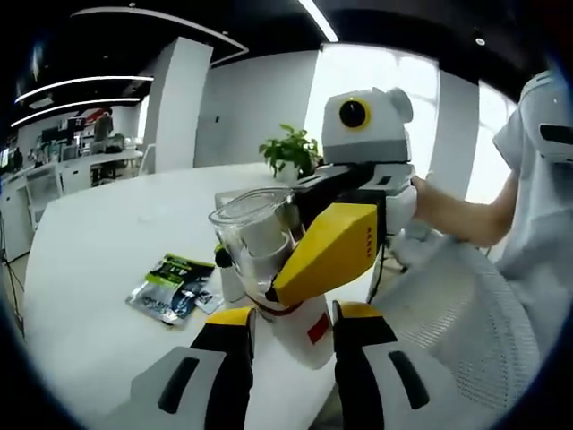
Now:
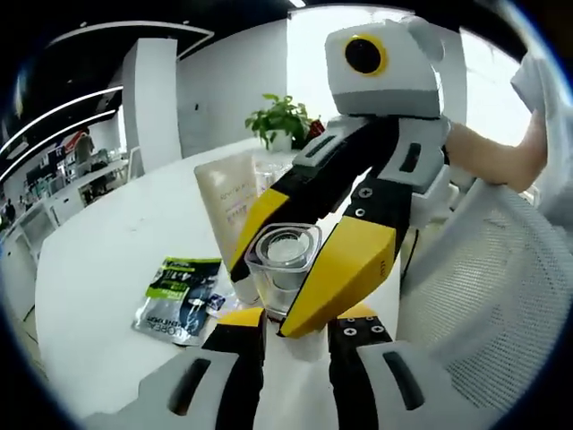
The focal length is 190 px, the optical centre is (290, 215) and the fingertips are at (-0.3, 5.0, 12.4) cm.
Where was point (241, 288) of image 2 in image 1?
[229, 290]
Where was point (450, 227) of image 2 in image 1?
[412, 272]
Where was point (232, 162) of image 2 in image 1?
[240, 183]
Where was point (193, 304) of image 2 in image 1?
[185, 294]
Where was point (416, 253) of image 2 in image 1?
[379, 292]
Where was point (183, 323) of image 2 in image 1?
[174, 307]
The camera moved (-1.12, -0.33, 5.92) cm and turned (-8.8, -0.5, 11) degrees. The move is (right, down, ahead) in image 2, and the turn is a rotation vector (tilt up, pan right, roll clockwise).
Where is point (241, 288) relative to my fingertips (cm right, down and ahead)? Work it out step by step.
In image 1: (229, 290)
Lens distortion: too large to triangulate
Depth ≈ 18.0 cm
Right of the camera ≈ -5.0 cm
Down from the camera ≈ 7.4 cm
Offset = (right, down, depth) − fingertips = (-5.0, 7.4, 18.0) − (-0.3, 5.0, 12.4) = (-4.7, 2.4, 5.6) cm
Would closing now pinch that exact spot? no
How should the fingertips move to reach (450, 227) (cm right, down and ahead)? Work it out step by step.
In image 1: (412, 272)
Lens distortion: too large to triangulate
Depth ≈ 19.4 cm
Right of the camera ≈ 22.3 cm
Down from the camera ≈ 1.7 cm
Offset = (right, down, depth) − fingertips = (22.3, 1.7, 19.4) − (-0.3, 5.0, 12.4) = (22.6, -3.3, 7.0) cm
Would closing now pinch that exact spot? no
